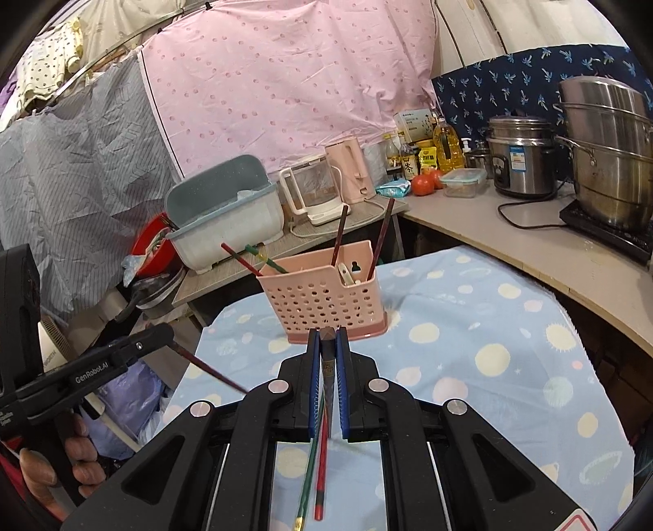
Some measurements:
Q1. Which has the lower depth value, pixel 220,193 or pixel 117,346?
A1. pixel 117,346

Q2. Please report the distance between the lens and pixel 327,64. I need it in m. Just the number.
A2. 0.821

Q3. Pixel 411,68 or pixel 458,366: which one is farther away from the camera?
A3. pixel 411,68

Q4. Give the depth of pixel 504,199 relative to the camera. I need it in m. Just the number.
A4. 0.636

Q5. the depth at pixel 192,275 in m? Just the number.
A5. 0.821

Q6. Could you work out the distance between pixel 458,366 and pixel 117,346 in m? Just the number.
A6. 0.373

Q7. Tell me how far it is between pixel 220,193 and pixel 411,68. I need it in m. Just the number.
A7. 1.062

